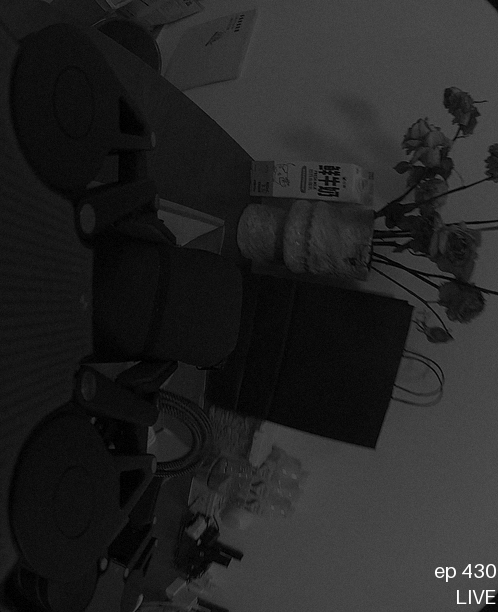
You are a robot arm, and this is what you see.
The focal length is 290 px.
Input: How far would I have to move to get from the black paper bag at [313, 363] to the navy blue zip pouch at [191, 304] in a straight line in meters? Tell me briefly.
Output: approx 0.37 m
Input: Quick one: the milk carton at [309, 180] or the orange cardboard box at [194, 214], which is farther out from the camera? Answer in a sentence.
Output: The milk carton is further away.
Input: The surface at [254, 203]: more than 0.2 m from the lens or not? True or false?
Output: true
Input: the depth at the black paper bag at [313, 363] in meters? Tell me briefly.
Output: 0.46 m from the camera.
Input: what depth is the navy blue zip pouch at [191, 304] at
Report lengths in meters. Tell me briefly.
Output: 0.14 m from the camera.
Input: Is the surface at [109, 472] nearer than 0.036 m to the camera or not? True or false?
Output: false
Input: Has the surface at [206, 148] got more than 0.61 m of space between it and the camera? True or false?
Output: false
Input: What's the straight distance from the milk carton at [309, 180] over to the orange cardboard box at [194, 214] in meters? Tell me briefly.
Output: Estimated: 0.29 m.
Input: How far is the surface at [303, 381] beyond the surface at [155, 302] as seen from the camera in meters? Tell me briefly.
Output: Just about 0.34 m.
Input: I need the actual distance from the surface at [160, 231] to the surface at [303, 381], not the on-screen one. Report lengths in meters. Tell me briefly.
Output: Somewhere around 0.41 m.
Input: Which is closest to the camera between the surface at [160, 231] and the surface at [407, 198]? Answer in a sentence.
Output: That's the surface at [160, 231].
